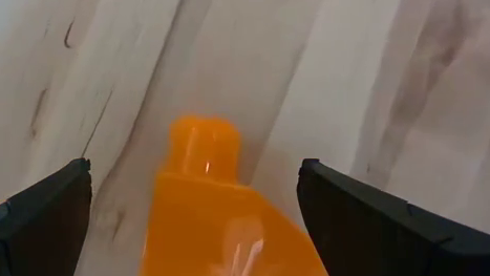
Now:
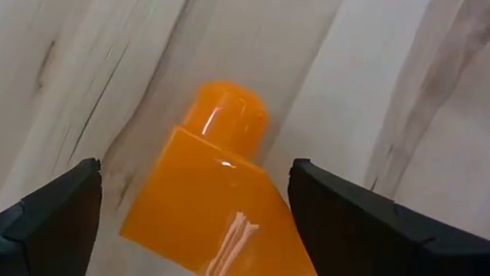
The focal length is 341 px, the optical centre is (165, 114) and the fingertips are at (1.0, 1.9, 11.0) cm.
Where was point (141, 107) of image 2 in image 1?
[130, 143]
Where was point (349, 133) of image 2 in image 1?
[328, 155]
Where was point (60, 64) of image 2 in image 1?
[51, 111]
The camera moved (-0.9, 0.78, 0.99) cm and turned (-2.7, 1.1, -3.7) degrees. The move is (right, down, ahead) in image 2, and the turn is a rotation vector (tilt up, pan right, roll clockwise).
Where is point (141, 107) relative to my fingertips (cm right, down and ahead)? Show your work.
Same point in image 1: (130, 143)
Lens distortion: small
Corrected for the turn = (130, 143) rotated by (2.7, -1.1, 3.7) degrees = (122, 124)
Disparity in x = 122 - 141 = -19 px
Pixels from centre = 122 - 165 = -43 px
Depth = (focal length * move right - pixels from centre * move ahead) / disparity = (341 * (-0.9) - (-43) * 0.99) / (-19) = (-306.9 - (-42.57)) / (-19) = -264.33 / (-19) = 13.9 cm
Right of the camera = (x - centre x) * depth / focal length = (141 - 165) * 13.9 / 341 = -1.0 cm
Down from the camera = (y - centre y) * depth / focal length = (107 - 114) * 13.9 / 341 = -0.3 cm
Offset = (right, down, depth) - fingertips = (-1.0, -0.3, 13.9) - (1.0, 1.9, 11.0) = (-2.0, -2.2, 2.9) cm
Between the fingers? no
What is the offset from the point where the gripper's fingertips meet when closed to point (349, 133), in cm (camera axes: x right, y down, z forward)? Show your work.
Same point in image 1: (328, 155)
Lens distortion: small
Corrected for the turn = (328, 155) rotated by (2.7, -1.1, 3.7) degrees = (317, 149)
Disparity in x = 317 - 349 = -32 px
Pixels from centre = 317 - 165 = 152 px
Depth = (focal length * move right - pixels from centre * move ahead) / disparity = (341 * (-0.9) - 152 * 0.99) / (-32) = (-306.9 - 150.48) / (-32) = -457.38 / (-32) = 14.3 cm
Right of the camera = (x - centre x) * depth / focal length = (349 - 165) * 14.3 / 341 = 7.7 cm
Down from the camera = (y - centre y) * depth / focal length = (133 - 114) * 14.3 / 341 = 0.8 cm
Offset = (right, down, depth) - fingertips = (7.7, 0.8, 14.3) - (1.0, 1.9, 11.0) = (6.7, -1.1, 3.3) cm
Between the fingers? no
